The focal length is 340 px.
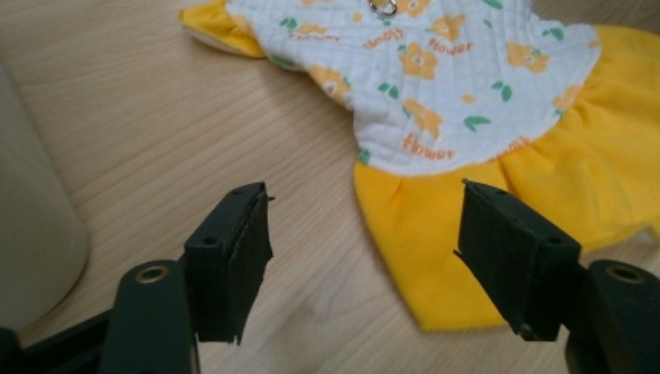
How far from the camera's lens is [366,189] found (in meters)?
0.17

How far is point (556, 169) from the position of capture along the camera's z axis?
174 mm

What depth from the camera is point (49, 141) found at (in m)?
0.19

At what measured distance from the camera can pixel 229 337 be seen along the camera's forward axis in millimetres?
72

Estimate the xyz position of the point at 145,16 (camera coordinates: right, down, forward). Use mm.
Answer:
(-144, -133, 262)

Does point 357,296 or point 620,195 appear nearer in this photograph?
point 357,296

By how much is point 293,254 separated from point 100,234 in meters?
0.09

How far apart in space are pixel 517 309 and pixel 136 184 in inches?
6.90

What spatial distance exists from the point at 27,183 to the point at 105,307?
57 mm

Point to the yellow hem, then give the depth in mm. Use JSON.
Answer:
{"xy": [435, 257], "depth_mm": 149}

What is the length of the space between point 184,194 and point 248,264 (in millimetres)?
104

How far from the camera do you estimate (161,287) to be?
0.06 metres

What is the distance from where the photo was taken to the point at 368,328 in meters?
0.14

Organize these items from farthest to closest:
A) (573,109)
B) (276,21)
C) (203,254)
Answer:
(276,21) → (573,109) → (203,254)

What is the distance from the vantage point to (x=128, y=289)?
0.204ft

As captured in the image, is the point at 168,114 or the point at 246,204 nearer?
the point at 246,204

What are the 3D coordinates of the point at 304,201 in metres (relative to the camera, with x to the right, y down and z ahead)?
(-0.013, 0.007, 0.168)

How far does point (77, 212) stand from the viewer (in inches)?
6.45
